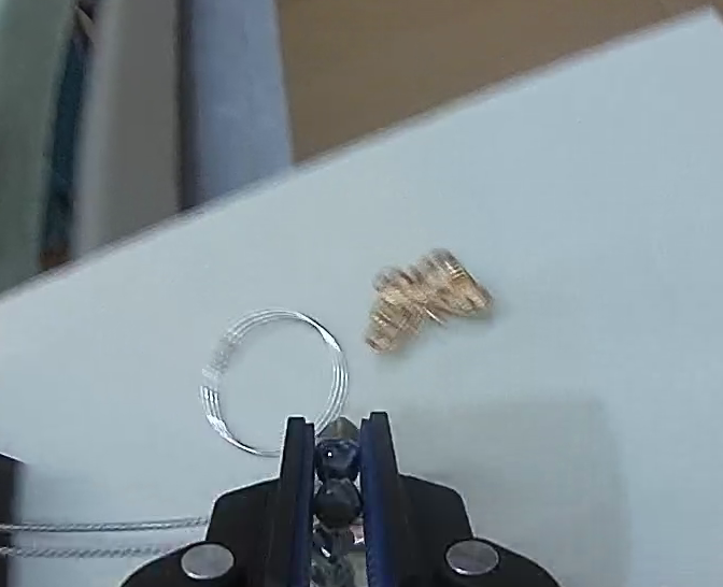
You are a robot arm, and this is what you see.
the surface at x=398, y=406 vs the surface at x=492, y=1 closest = the surface at x=398, y=406
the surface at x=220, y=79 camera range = 102.1 centimetres
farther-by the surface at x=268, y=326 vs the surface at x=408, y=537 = 15.2 centimetres
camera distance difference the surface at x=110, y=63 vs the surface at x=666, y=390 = 51.8 centimetres
